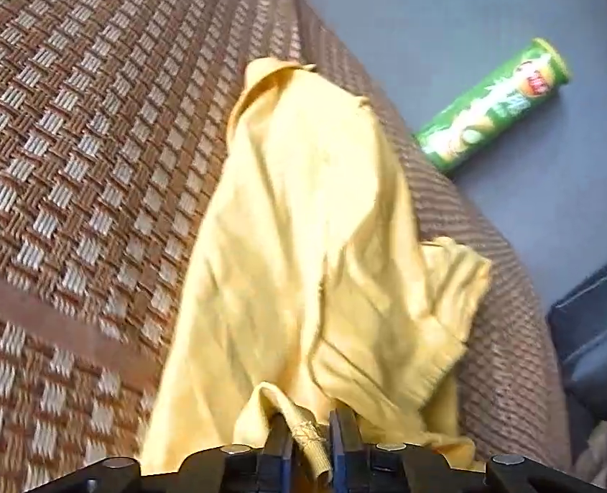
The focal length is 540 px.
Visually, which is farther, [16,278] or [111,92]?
[111,92]

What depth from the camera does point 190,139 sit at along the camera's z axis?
0.788 feet

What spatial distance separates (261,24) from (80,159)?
20.2cm

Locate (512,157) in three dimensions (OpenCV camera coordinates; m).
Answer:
(0.321, -0.142, 0.772)

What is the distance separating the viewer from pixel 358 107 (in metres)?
0.239

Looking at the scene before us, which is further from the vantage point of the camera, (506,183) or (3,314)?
(506,183)

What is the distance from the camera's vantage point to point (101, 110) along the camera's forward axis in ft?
0.662

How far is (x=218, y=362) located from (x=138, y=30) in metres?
0.169

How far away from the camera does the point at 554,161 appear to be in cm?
77.4

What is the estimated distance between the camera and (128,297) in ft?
0.603

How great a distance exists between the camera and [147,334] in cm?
18.5

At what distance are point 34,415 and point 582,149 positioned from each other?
839 mm

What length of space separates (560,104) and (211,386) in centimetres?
73.6

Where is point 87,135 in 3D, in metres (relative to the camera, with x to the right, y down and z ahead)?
(-0.084, -0.044, 0.192)

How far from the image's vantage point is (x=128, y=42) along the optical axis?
0.228 meters

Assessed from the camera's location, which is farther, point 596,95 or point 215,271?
point 596,95

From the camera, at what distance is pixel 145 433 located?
0.168 meters

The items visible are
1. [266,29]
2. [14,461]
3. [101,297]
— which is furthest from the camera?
[266,29]

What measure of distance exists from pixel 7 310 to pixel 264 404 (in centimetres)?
8.4

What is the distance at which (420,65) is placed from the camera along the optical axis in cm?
66.4

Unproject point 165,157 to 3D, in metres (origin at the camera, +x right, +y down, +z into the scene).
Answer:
(-0.059, -0.039, 0.223)

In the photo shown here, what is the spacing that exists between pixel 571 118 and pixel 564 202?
0.530ft

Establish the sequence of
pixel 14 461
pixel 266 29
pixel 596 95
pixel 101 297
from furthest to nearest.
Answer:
pixel 596 95 → pixel 266 29 → pixel 101 297 → pixel 14 461
